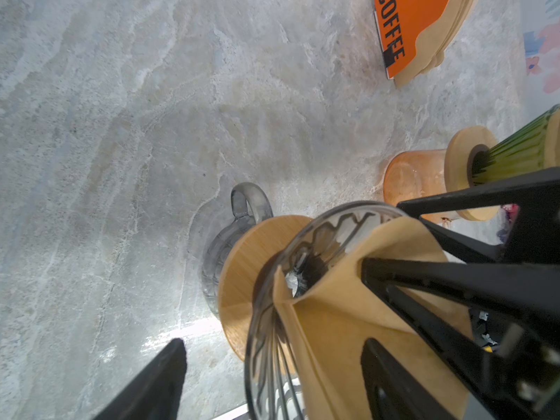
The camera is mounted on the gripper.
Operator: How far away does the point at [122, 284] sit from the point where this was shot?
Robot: The point at [122, 284] sits about 20.9cm away.
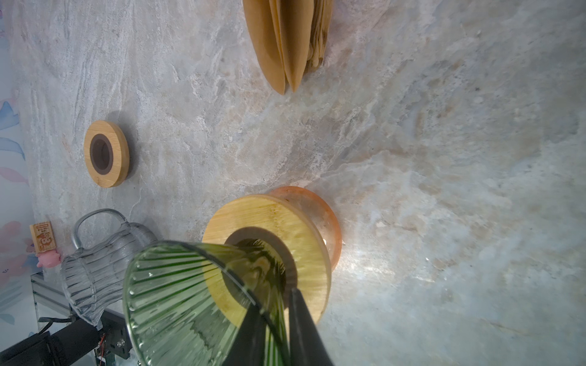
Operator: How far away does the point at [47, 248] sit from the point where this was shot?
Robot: The point at [47, 248] sits about 46.4cm away.
